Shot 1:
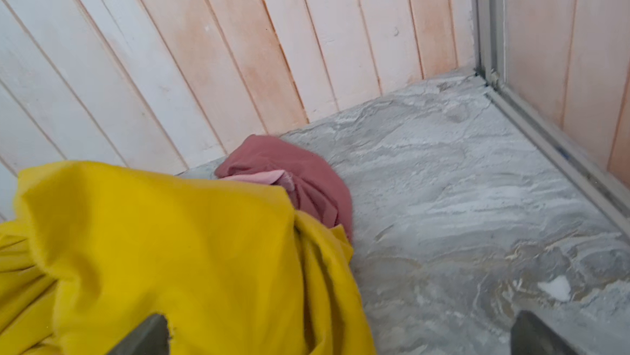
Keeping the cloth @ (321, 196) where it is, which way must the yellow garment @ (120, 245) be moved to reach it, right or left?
Right
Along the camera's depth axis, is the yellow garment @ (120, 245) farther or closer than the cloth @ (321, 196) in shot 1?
Closer
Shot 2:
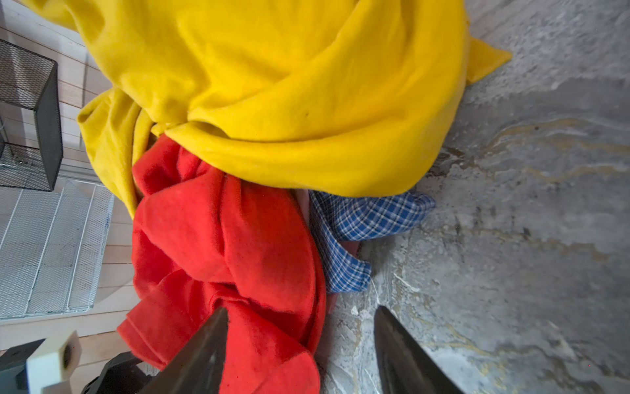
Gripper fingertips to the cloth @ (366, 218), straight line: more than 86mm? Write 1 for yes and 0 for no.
0
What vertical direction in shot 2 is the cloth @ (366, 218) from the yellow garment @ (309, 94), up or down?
Down
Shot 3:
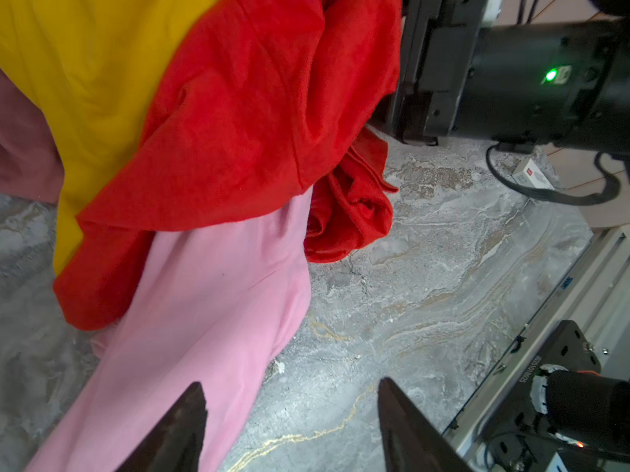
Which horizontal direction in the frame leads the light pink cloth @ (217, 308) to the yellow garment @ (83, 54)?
Left
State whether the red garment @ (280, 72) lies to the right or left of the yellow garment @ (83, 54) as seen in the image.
Right
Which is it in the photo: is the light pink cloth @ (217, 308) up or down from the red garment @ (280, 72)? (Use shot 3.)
Down
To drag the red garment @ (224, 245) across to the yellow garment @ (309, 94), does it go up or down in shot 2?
Up
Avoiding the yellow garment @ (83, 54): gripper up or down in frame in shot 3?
Down
